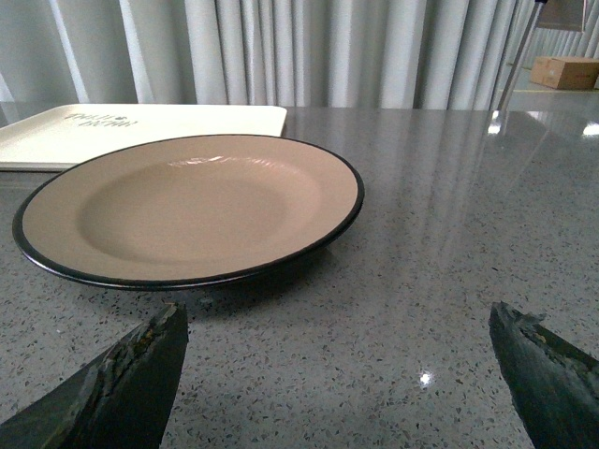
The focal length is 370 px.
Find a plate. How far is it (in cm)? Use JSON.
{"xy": [183, 212], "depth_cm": 29.2}
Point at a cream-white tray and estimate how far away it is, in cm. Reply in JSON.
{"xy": [61, 137], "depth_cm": 50.9}
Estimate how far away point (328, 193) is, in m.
0.270
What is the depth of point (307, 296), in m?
0.231
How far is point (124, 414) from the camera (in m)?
0.071
